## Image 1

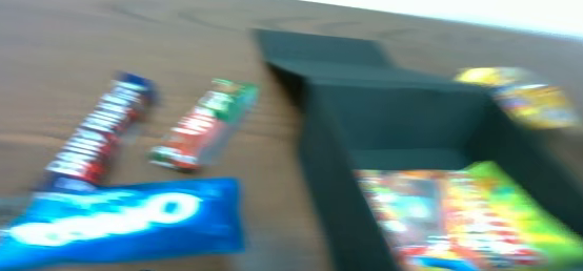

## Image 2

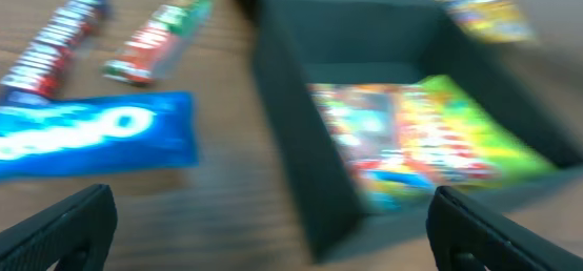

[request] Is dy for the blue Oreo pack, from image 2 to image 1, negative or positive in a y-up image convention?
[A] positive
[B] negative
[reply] [B]
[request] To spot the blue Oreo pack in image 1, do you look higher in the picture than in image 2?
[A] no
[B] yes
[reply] [A]
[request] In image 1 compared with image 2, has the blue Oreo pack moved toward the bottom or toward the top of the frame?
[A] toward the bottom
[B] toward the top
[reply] [A]
